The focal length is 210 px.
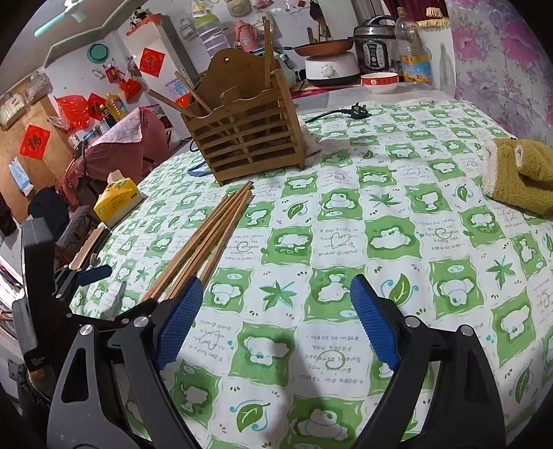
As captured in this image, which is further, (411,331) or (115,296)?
(115,296)

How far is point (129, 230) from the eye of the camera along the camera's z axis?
334mm

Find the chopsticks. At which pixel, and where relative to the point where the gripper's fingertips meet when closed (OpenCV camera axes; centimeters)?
[211, 238], offset (-7.4, -1.7, 10.1)

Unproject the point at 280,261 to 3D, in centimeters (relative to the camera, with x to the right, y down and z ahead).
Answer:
(0.3, 3.4, 17.8)

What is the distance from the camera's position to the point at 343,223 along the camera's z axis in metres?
0.18

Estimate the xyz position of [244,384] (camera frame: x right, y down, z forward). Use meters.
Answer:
(-0.021, 0.106, 0.107)

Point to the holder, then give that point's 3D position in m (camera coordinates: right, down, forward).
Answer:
(245, 131), at (-0.040, -0.118, 0.260)

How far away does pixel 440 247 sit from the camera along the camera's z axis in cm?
12.8

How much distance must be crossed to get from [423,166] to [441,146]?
0.07 meters

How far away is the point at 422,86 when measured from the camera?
441mm

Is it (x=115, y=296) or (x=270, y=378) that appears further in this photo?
(x=115, y=296)

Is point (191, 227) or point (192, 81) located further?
point (192, 81)

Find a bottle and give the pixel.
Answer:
(413,59)

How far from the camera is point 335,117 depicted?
39.5 cm

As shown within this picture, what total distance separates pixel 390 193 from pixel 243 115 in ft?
0.65

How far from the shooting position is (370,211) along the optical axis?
7.17 inches

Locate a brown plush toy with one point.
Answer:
[518, 173]

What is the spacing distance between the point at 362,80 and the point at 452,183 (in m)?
0.52

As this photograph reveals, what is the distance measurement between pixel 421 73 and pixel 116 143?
1882 mm

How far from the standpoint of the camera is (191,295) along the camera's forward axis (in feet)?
0.31

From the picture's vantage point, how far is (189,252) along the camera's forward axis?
22.7 cm
